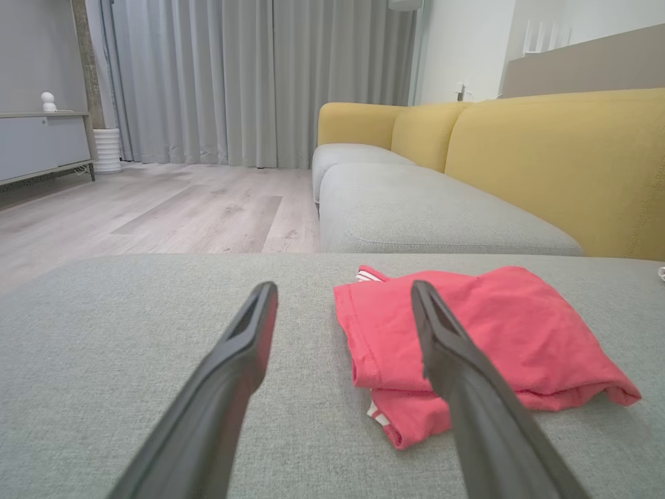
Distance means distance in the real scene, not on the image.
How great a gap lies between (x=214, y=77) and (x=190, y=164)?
0.88m

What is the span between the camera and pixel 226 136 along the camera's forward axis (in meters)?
3.56

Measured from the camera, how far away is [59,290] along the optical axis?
1.218 ft

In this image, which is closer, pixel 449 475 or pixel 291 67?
pixel 449 475

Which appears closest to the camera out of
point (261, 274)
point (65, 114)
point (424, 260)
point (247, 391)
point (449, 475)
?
point (247, 391)

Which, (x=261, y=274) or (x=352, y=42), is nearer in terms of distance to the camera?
(x=261, y=274)

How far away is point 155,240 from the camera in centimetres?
150.7

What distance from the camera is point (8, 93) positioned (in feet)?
7.09

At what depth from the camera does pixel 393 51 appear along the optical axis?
3329 mm

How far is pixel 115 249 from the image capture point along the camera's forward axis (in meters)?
1.39

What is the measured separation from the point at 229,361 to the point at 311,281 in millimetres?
312

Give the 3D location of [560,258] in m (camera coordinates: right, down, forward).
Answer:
(0.360, 0.013, 0.518)

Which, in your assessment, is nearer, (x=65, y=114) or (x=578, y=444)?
(x=578, y=444)

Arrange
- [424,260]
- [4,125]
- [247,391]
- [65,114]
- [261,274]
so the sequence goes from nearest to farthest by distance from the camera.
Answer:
[247,391] → [261,274] → [424,260] → [4,125] → [65,114]

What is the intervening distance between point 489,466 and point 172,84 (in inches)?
158.40

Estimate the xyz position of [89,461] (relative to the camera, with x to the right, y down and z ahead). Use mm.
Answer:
(-137, 119, 182)

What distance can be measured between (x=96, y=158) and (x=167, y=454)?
10.892 ft

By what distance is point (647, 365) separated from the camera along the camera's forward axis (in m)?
0.26

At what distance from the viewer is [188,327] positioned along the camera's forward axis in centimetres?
29.5

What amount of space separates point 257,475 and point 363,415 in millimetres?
73

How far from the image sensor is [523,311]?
257mm

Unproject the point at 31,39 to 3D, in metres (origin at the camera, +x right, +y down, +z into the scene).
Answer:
(-2.088, -1.463, 2.329)

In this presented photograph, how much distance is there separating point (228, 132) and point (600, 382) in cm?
375.5
